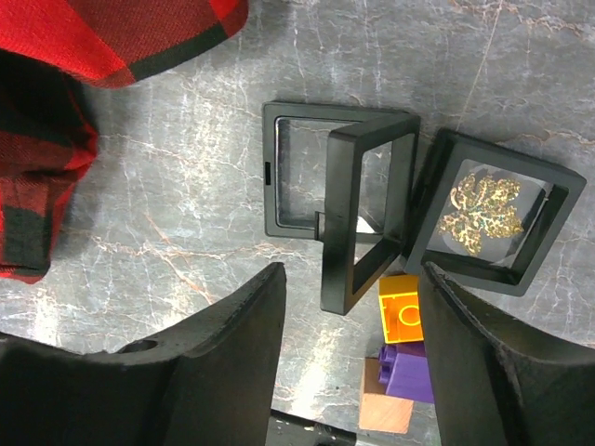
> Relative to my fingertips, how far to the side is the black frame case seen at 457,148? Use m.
0.045 m right, more or less.
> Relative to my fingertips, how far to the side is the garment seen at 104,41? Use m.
0.084 m left, more or less.
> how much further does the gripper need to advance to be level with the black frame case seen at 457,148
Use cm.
Something like 5.3 cm.
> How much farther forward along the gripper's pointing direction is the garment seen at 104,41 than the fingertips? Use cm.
5.3 cm ahead.
